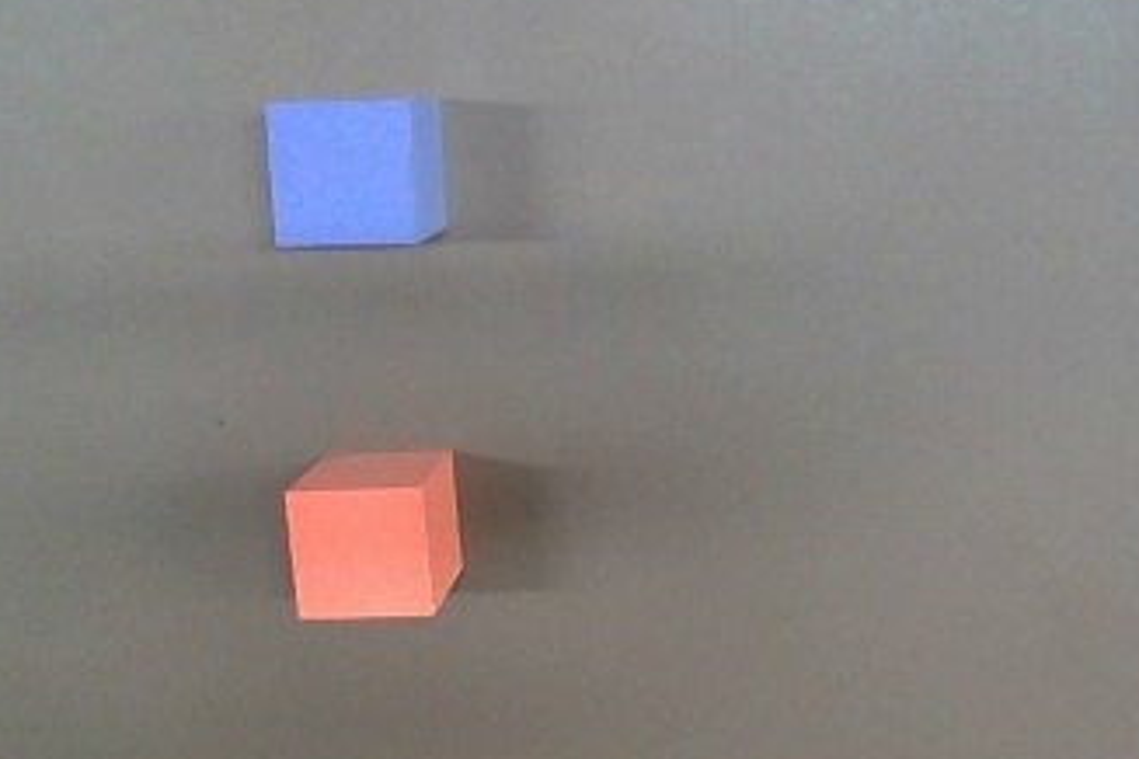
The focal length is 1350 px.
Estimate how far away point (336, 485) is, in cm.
60.1
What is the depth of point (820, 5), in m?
0.597
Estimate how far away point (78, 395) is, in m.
0.649
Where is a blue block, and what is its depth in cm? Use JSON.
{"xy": [357, 165], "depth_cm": 56.0}
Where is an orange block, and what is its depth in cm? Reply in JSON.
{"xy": [370, 513], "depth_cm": 59.3}
